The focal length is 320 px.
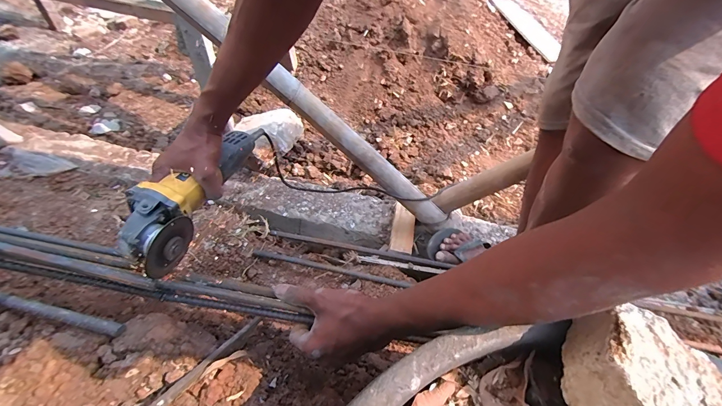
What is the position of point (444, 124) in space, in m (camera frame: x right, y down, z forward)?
(0.325, -0.305, 1.248)

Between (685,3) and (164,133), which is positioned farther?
(164,133)

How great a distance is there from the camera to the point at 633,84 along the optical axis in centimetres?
24.1

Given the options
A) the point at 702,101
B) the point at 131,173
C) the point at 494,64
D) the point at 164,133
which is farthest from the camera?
the point at 494,64

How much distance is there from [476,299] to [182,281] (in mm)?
346

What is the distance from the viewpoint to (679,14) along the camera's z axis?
0.762 feet

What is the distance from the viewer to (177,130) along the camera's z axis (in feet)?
3.826

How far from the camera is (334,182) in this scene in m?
1.079

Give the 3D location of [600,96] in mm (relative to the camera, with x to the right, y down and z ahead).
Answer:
(191, -85, 257)

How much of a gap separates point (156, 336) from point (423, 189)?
2.818 ft

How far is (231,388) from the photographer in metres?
0.332

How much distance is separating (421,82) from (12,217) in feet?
4.015

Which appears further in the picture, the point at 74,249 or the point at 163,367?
the point at 74,249

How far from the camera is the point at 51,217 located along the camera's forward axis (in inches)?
26.41

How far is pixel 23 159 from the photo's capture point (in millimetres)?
1001

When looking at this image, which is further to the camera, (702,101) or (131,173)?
(131,173)

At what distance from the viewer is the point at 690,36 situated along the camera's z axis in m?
0.225

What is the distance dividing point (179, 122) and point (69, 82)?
525mm

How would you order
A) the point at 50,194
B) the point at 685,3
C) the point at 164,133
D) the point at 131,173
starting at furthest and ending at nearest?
the point at 164,133, the point at 131,173, the point at 50,194, the point at 685,3

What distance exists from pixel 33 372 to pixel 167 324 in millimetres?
109

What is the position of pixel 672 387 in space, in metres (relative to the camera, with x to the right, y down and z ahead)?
(0.202, 0.120, 0.209)

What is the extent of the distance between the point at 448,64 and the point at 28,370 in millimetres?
1338

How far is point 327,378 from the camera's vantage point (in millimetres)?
468
